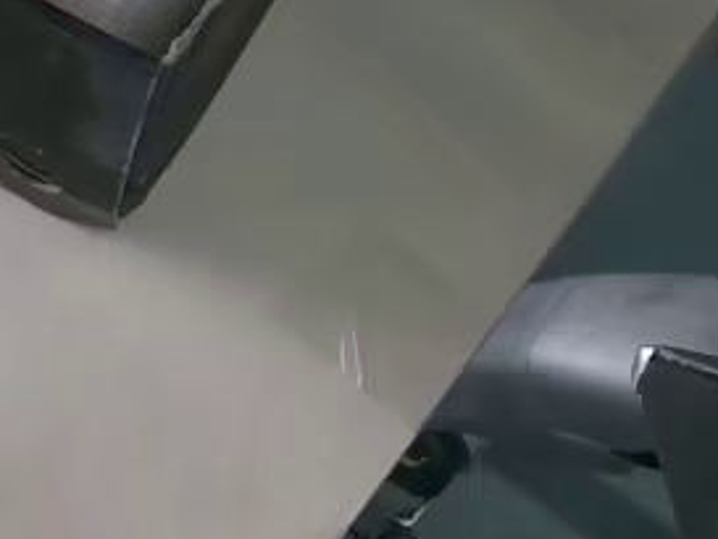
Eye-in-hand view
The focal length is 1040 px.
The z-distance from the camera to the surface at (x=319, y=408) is 23.1 centimeters.
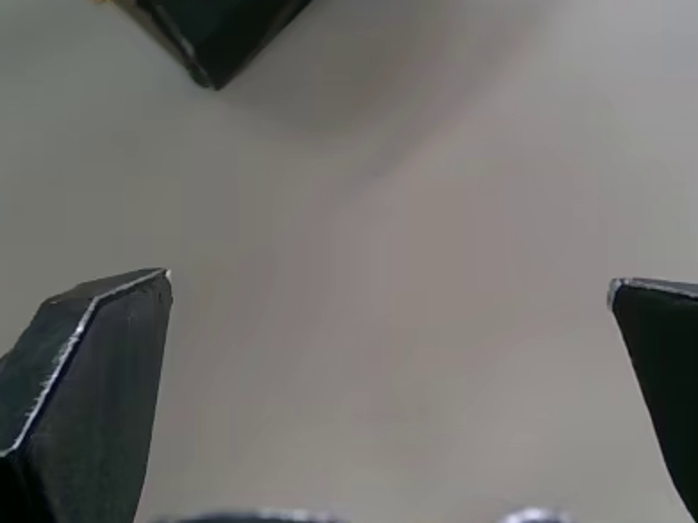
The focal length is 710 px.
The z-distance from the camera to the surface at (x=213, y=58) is 17.9 centimeters.
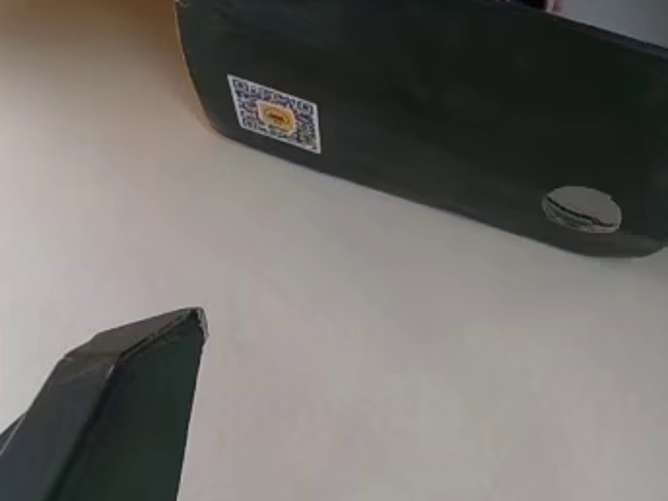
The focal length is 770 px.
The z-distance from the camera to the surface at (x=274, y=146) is 20.6 centimeters.
